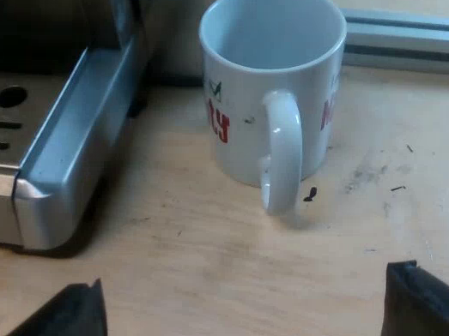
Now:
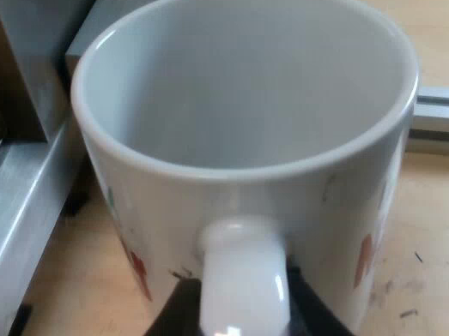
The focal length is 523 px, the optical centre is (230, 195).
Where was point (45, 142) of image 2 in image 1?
[118, 50]
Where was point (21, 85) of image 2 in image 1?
[102, 2]
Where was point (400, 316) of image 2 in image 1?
[391, 190]
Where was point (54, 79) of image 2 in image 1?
[124, 1]
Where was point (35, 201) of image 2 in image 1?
[111, 95]
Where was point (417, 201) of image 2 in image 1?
[413, 109]
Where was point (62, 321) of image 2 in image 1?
[130, 189]
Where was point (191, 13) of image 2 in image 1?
out of view
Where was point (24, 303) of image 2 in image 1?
[101, 176]
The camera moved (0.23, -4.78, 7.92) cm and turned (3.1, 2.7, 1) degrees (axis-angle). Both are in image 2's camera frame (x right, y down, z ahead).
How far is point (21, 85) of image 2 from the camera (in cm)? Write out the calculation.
Same point in image 1: (102, 2)
Lens distortion: small
Corrected for the turn = (102, 2) rotated by (-3.1, -2.7, -1) degrees = (75, 34)
Disparity in x = 75 − 21 = 54 px
Pixels from centre = 75 − 230 = -155 px
Depth = (focal length × move right − pixels from centre × move ahead) ÷ disparity = (523 × 0.23 − (-155) × 7.92) ÷ 54 = (120.29 − (-1227.6)) ÷ 54 = 1347.89 ÷ 54 = 25.0 cm
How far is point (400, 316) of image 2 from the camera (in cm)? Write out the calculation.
Same point in image 1: (391, 190)
Lens distortion: small
Corrected for the turn = (391, 190) rotated by (-3.1, -2.7, -1) degrees = (365, 216)
Disparity in y = 216 − 316 = -100 px
Pixels from centre = 216 − 195 = 21 px
Depth = (focal length × move down − pixels from centre × move ahead) ÷ disparity = (523 × (-4.78) − 21 × 7.92) ÷ (-100) = (-2499.94 − 166.32) ÷ (-100) = -2666.26 ÷ (-100) = 26.7 cm
